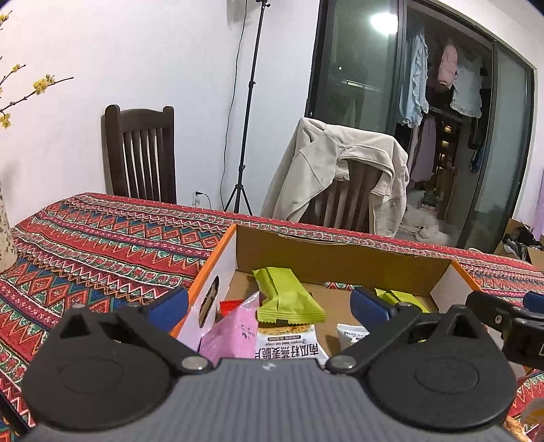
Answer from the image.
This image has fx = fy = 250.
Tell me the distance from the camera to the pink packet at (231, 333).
17.2 cm
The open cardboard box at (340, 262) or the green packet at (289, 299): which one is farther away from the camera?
the open cardboard box
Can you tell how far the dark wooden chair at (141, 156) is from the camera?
76.9 cm
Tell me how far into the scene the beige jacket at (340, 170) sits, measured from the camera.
99.4 cm
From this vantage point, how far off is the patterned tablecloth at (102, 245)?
34.4 cm
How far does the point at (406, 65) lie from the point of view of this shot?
186.6 cm
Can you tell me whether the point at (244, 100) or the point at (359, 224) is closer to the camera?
the point at (359, 224)
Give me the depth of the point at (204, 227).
45.4 cm
